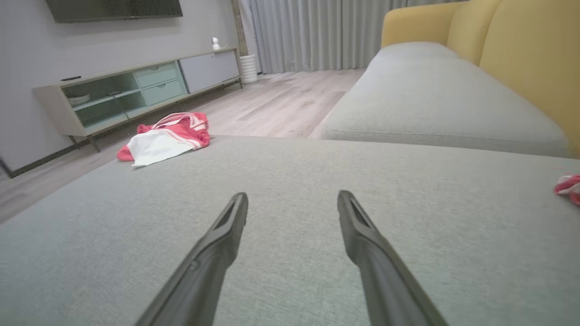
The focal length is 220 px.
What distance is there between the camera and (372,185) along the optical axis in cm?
28.2

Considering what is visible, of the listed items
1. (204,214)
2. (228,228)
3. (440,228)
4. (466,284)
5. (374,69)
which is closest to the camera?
(228,228)

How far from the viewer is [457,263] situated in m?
0.184

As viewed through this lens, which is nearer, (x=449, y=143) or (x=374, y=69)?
(x=449, y=143)

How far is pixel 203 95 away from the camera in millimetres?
2948

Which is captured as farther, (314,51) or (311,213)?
(314,51)

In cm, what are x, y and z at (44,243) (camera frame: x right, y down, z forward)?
(-34.2, 8.7, 29.3)

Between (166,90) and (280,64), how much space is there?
2326mm

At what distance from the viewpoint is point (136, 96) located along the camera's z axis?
1873 millimetres

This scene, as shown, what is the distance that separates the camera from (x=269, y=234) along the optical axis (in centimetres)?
23.7

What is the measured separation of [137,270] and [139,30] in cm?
262.8

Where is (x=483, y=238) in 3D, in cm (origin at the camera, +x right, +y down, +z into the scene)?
(17.8, 5.3, 20.0)

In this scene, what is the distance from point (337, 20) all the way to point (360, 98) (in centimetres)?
321.3

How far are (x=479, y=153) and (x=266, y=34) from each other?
414.2cm

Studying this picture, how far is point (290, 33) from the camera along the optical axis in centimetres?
350.1

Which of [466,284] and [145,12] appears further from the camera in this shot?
[145,12]

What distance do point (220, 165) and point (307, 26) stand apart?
3797 mm

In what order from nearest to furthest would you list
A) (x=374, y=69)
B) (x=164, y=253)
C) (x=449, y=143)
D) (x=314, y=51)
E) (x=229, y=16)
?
1. (x=164, y=253)
2. (x=449, y=143)
3. (x=374, y=69)
4. (x=229, y=16)
5. (x=314, y=51)

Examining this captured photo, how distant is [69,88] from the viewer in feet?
5.087

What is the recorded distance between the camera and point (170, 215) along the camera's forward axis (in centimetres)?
29.0

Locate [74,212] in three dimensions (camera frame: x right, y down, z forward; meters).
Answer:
(-0.341, 0.049, 0.340)

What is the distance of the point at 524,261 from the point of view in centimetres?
17.7

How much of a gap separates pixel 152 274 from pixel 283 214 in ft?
0.487
